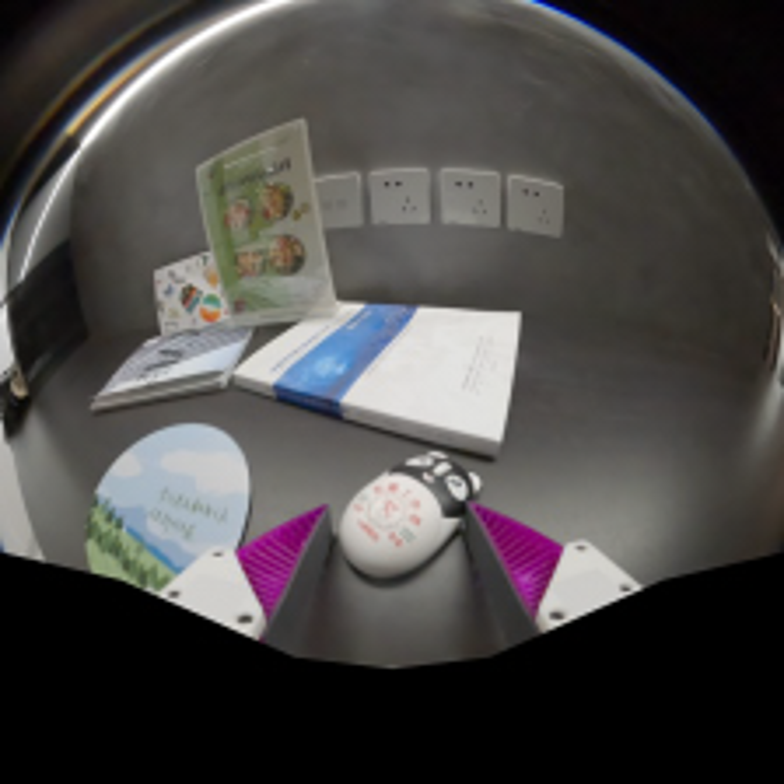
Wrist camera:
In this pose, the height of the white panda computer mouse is fifty-one millimetres.
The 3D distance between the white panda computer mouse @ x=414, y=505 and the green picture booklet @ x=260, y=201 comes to four hundred thirty-six millimetres.
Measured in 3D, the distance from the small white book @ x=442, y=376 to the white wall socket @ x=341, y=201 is three hundred twenty-one millimetres.
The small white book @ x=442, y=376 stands thirty-four millimetres high.
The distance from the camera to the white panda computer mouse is one hundred fifty-eight millimetres.
